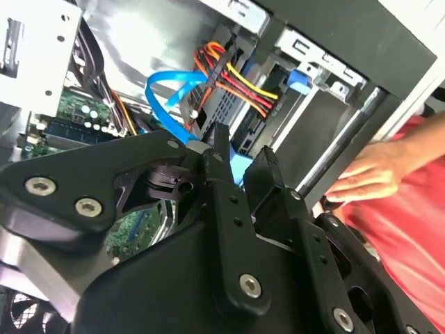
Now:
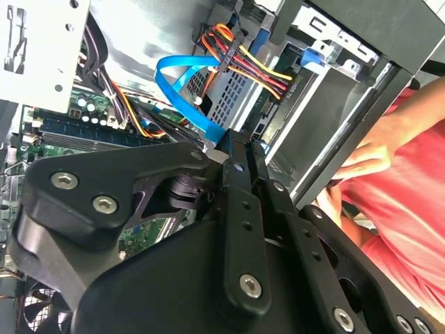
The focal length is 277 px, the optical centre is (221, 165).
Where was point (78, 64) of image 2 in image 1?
[80, 71]
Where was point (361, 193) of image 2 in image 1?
[365, 219]
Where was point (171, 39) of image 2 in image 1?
[175, 55]
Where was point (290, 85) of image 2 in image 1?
[275, 104]
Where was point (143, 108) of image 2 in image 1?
[141, 118]
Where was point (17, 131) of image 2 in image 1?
[24, 132]
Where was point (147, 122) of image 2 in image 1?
[145, 131]
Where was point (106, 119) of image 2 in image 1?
[107, 126]
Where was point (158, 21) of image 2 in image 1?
[164, 38]
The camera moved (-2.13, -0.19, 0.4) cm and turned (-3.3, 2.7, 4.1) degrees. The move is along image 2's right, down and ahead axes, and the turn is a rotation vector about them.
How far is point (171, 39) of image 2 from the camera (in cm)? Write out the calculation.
Same point in image 1: (175, 55)
Lens distortion: small
Corrected for the turn = (175, 55) rotated by (3.3, -2.7, -4.1) degrees = (152, 39)
Shift in x = 152 - 171 = -19 px
Pixels from centre = 152 - 221 = -69 px
Depth = (focal length * move right - pixels from centre * move ahead) / shift = (277 * (-2.13) - (-69) * 0.4) / (-19) = (-590.01 - (-27.6)) / (-19) = -562.41 / (-19) = 29.6 cm
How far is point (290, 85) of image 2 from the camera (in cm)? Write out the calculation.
Same point in image 1: (275, 104)
Lens distortion: small
Corrected for the turn = (275, 104) rotated by (3.3, -2.7, -4.1) degrees = (257, 84)
Shift in x = 257 - 290 = -33 px
Pixels from centre = 257 - 221 = 36 px
Depth = (focal length * move right - pixels from centre * move ahead) / shift = (277 * (-2.13) - 36 * 0.4) / (-33) = (-590.01 - 14.4) / (-33) = -604.41 / (-33) = 18.3 cm
